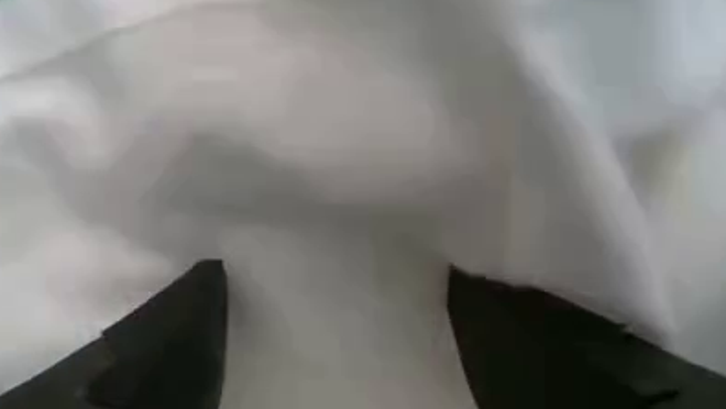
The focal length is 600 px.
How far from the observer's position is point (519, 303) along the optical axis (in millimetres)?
91

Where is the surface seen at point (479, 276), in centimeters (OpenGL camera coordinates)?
(1.9, -1.2, -10.3)

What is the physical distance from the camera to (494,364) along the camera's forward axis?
9.4 centimetres

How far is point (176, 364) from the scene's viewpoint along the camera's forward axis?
7.1 cm

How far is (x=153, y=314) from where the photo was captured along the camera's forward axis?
0.079m

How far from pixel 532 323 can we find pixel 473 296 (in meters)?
0.017

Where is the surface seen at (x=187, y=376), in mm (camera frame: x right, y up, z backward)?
(-23, -23, -77)

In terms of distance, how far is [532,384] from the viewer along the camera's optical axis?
0.084 meters

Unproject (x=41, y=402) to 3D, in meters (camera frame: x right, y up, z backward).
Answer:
(-0.032, -0.020, -0.055)

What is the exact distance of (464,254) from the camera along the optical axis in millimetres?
115

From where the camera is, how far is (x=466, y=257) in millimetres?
115

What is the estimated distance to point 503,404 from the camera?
9.2 centimetres

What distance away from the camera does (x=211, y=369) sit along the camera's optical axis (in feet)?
0.292
